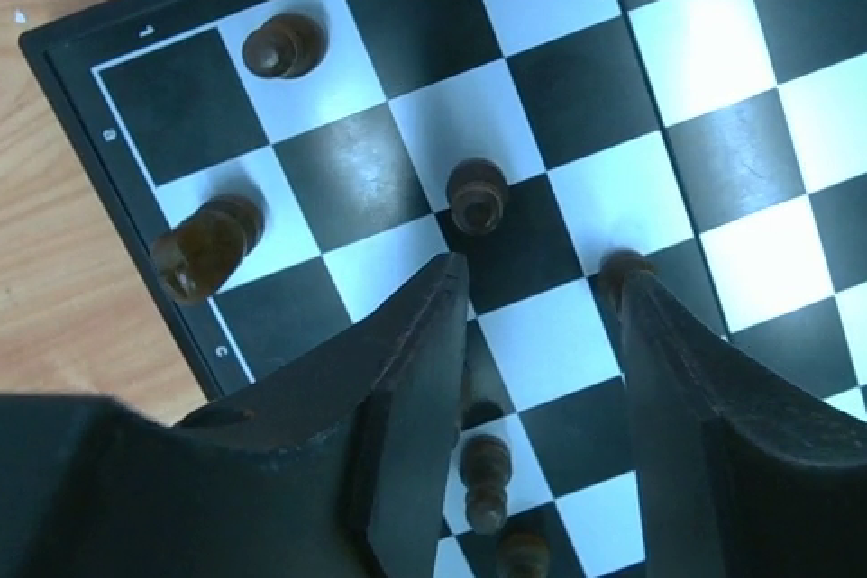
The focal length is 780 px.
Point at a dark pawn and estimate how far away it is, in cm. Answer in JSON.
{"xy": [199, 251], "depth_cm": 17.0}
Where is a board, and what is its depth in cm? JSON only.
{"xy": [629, 13], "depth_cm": 19.6}
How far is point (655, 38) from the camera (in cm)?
19.8
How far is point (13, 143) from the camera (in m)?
0.207
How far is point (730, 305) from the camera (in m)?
0.218
